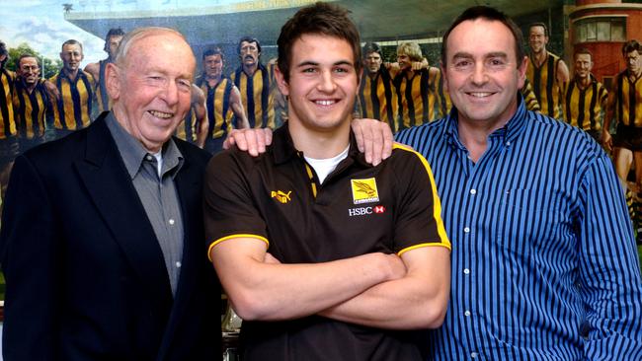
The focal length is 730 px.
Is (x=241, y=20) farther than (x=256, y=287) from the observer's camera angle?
Yes

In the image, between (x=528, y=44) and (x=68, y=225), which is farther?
(x=528, y=44)

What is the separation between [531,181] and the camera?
203 centimetres

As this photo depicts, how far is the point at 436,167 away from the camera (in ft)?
7.03

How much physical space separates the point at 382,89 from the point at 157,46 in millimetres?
1604

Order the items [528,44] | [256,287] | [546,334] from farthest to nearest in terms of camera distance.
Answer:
[528,44]
[546,334]
[256,287]

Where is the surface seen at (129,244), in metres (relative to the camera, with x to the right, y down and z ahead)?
(-0.47, 0.16, 1.80)

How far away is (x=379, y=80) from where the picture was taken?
11.0 feet

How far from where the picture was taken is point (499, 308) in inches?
77.9

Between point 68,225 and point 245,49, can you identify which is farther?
point 245,49

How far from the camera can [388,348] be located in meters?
1.71

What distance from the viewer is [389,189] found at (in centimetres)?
181

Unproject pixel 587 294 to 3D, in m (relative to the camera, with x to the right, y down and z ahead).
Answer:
(0.75, 0.32, 2.06)

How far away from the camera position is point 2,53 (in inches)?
129

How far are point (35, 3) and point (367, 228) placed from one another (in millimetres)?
2240

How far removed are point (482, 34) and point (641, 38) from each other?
1.67m

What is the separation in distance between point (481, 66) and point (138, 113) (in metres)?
0.95

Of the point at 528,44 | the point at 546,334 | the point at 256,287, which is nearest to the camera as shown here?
the point at 256,287

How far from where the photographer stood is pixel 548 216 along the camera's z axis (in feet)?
6.54

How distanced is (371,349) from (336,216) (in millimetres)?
320

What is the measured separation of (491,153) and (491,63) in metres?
0.25

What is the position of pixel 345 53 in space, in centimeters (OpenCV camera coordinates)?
(6, -32, 182)

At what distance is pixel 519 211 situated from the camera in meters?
2.00
